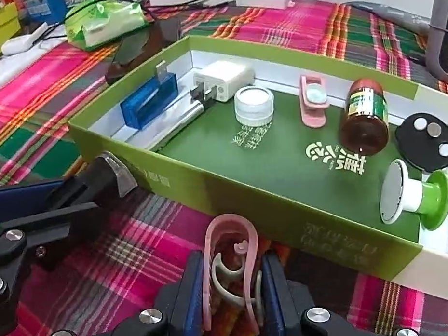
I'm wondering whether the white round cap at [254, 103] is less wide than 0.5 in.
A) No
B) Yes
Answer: A) No
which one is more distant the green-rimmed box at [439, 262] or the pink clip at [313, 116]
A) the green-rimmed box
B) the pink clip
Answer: B) the pink clip
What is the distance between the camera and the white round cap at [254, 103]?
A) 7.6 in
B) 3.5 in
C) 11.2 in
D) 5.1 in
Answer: A) 7.6 in
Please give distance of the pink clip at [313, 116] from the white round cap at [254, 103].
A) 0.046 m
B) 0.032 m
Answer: A) 0.046 m
